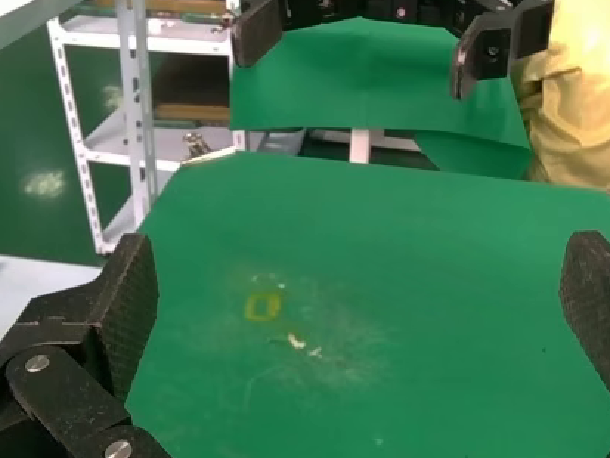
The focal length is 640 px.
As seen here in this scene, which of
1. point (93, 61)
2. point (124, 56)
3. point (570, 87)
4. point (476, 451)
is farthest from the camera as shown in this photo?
point (93, 61)

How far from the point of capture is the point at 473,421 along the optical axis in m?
0.50

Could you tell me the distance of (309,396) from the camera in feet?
1.67

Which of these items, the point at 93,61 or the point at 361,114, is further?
the point at 93,61

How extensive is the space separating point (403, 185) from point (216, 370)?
360 millimetres

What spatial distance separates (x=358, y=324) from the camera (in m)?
0.58

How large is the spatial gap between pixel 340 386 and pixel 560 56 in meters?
1.07

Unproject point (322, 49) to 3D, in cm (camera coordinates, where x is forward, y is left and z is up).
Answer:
(135.0, -3.8, 38.1)

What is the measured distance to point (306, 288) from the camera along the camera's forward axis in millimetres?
615

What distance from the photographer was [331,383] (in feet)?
1.71

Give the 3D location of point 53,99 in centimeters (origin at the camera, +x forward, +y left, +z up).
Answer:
(283.7, 111.2, 57.5)

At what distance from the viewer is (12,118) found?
266.3cm

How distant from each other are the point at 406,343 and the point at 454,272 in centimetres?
11.6

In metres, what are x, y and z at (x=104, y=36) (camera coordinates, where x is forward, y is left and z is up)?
(1.485, 0.467, 0.450)

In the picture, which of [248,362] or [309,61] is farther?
[309,61]

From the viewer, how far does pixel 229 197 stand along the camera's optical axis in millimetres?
735

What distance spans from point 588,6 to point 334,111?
578 mm

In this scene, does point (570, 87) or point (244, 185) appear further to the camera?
point (570, 87)

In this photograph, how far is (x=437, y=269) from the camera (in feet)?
2.12

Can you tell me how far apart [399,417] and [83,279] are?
0.44 m

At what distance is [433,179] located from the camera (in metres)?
0.79

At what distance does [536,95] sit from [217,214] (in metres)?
1.00

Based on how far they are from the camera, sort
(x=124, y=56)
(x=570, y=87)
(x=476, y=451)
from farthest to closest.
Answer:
1. (x=570, y=87)
2. (x=124, y=56)
3. (x=476, y=451)
